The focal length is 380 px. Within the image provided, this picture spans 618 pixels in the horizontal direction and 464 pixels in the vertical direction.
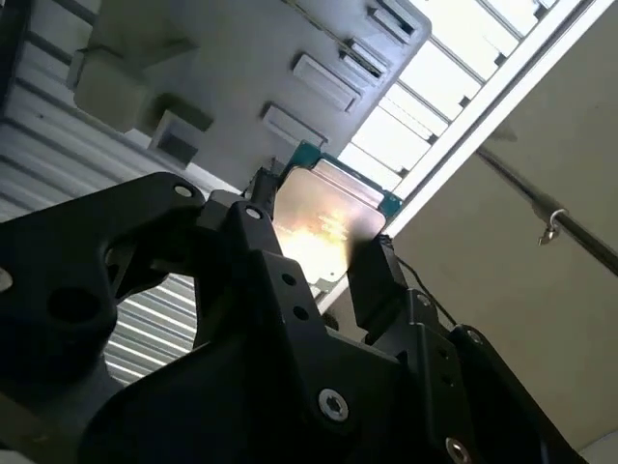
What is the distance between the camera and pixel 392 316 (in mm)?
119

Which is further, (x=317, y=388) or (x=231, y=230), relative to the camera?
(x=231, y=230)

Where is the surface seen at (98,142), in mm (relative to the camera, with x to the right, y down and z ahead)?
(-191, -81, 345)

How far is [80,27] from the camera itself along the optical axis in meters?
0.296

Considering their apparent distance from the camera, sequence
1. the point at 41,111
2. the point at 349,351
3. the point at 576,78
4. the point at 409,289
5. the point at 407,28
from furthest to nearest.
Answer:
the point at 576,78 > the point at 41,111 > the point at 407,28 > the point at 409,289 > the point at 349,351

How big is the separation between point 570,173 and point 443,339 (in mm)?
1429

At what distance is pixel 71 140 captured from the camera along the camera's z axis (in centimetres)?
34.4

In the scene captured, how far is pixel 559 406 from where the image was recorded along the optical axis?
1.941m

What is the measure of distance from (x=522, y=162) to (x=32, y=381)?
140.1cm

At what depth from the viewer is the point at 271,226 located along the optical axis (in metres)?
0.106

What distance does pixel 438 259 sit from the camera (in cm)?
143.5

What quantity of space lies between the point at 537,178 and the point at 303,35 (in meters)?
1.224

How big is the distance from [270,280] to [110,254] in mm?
34

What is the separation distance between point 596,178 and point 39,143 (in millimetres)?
1506

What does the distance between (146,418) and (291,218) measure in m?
0.094

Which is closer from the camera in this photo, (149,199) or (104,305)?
(104,305)

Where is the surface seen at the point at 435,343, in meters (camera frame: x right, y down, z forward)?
(0.031, 0.027, 0.093)

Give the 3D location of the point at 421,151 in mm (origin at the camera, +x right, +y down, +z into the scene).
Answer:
(104, -74, 352)

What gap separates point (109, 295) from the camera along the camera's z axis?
6.6 cm

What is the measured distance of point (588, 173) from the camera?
124.1cm

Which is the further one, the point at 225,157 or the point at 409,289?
the point at 225,157

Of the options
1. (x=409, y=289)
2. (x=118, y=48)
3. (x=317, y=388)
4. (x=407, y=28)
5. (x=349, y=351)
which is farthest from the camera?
(x=118, y=48)

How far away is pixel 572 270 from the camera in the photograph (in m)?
1.444
